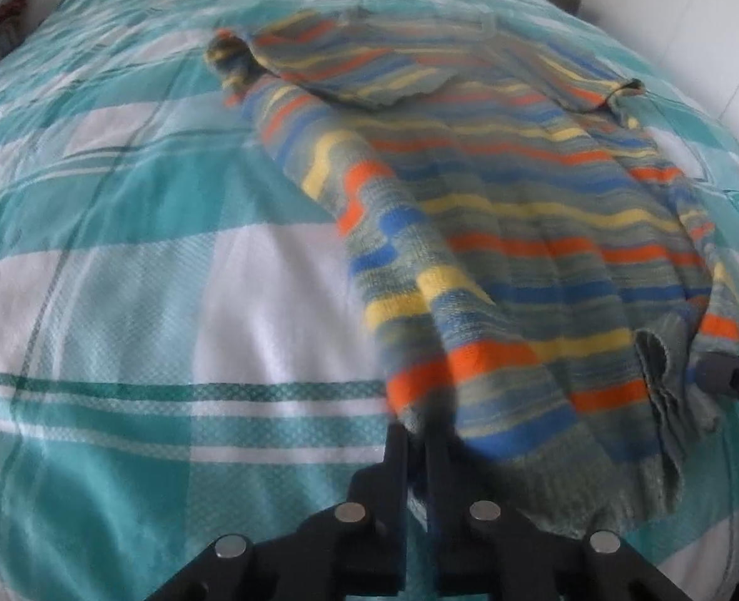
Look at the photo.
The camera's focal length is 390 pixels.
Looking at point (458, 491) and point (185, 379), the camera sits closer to point (458, 491).
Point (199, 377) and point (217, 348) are 1.3 centimeters apart.
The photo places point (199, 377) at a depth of 12.9 centimeters.
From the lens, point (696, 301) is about 14.7 centimeters away.
